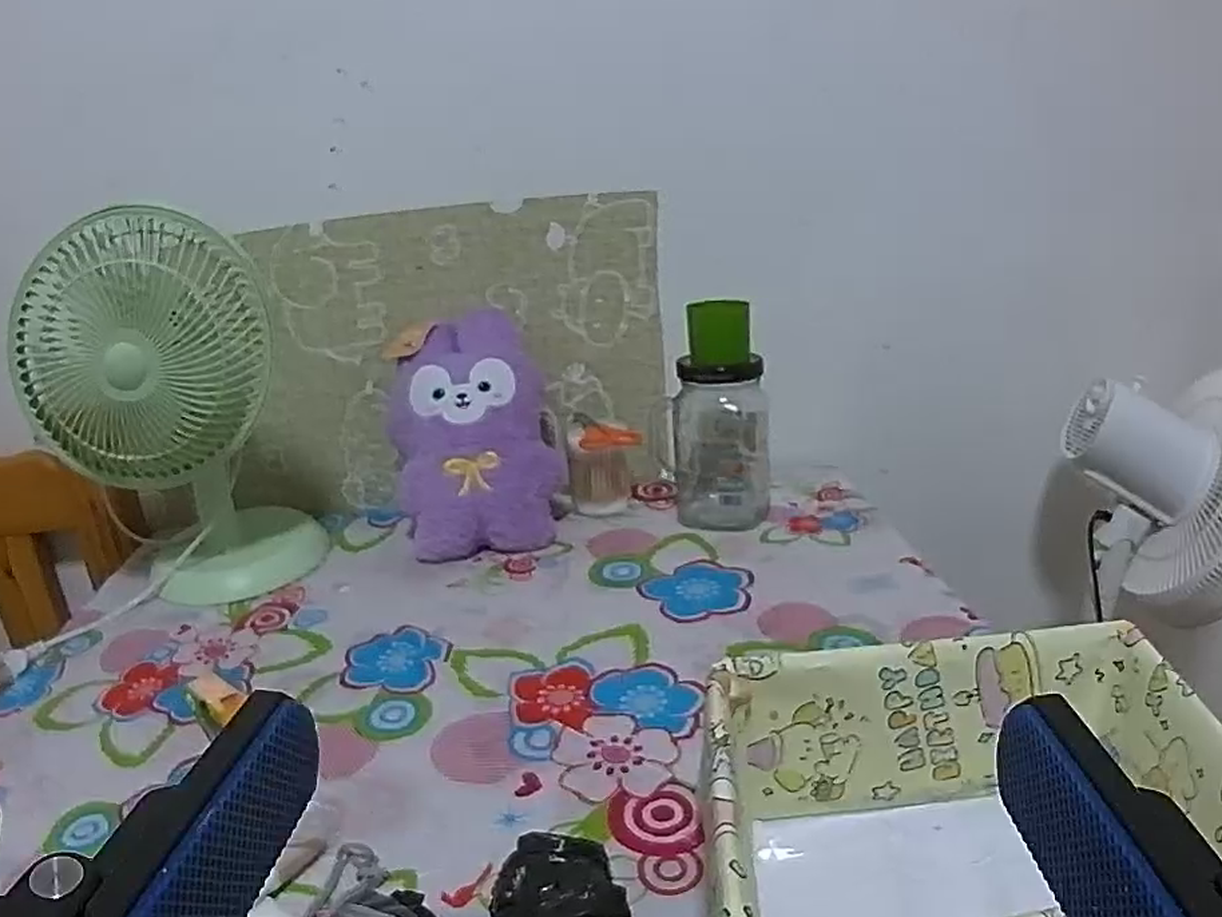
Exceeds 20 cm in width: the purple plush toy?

Nope.

